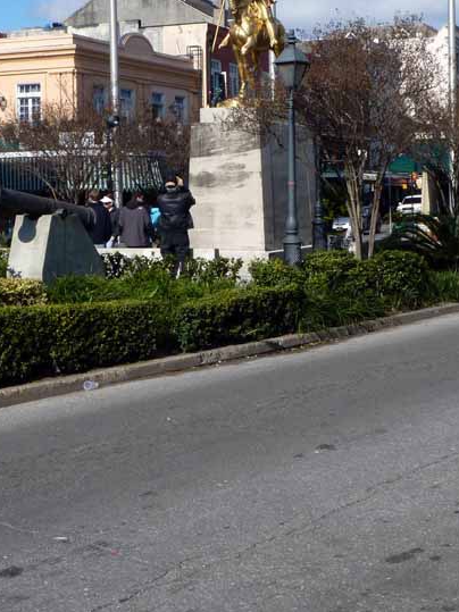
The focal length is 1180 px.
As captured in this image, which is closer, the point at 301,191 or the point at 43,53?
the point at 301,191

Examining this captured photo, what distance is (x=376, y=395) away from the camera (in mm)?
10274

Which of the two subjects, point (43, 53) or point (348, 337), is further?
point (43, 53)

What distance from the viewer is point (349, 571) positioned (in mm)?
5537

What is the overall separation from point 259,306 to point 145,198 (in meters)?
22.9

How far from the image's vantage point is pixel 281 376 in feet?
38.2

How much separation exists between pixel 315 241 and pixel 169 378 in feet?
27.8

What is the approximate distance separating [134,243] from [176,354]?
9.42 m

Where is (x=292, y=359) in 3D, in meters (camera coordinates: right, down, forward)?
(0.69, 0.58, 12.93)

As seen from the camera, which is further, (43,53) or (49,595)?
(43,53)

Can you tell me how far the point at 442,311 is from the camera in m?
17.1

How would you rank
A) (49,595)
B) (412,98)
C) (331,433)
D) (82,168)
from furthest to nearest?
(82,168), (412,98), (331,433), (49,595)

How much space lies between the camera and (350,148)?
19.0m

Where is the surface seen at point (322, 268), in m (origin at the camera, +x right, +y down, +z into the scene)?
(1.23, -0.50, 15.60)

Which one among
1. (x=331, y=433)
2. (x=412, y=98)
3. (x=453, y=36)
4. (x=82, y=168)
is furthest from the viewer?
(x=82, y=168)

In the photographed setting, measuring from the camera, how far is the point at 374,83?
61.4 ft

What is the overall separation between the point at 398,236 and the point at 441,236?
29.9 inches

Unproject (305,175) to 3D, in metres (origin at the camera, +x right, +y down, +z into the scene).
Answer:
(1.32, -2.28, 20.45)

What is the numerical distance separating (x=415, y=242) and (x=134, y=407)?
10.5 meters

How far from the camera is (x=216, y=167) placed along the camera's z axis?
67.7 ft

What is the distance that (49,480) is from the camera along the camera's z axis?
7604 millimetres

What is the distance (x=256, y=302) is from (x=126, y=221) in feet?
28.8

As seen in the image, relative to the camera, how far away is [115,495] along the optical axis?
7122 mm
